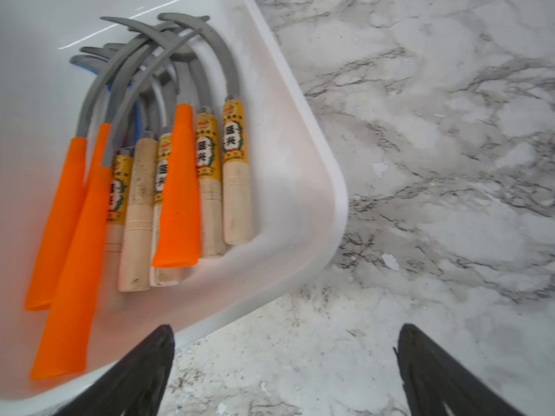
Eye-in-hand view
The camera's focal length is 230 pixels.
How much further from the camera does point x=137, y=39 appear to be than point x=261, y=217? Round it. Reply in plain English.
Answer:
Just about 0.06 m.
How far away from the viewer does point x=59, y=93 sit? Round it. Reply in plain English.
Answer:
Close to 0.27 m.
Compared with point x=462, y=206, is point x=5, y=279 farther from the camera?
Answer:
no
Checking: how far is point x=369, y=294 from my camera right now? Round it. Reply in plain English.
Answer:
Maybe 0.19 m.
